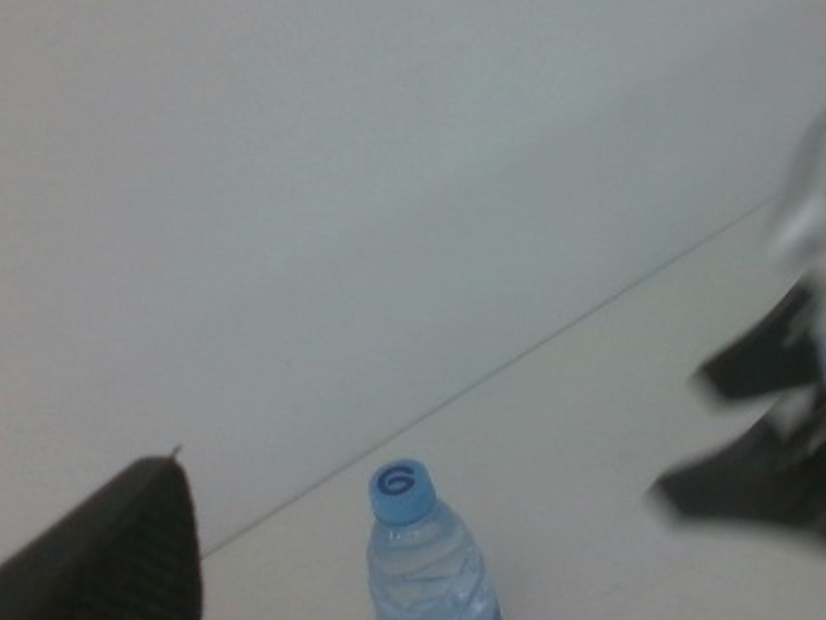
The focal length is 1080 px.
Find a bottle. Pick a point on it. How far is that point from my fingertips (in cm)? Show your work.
Where the fingertips would meet: at (541, 510), depth ≈ 11.9 cm
Bottle: at (429, 582), depth ≈ 55.0 cm
Ahead = object depth - fingertip depth = 55.0 - 11.9 = 43.1 cm
Right of the fingertips ≈ -4.3 cm
Down from the fingertips ≈ 14.0 cm
Total distance = sqrt(ahead^2 + right^2 + down^2) = sqrt(43.1^2 + (-4.3)^2 + 14.0^2) = 45.5 cm
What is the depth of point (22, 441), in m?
0.61
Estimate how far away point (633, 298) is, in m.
0.85
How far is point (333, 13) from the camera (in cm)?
60.2
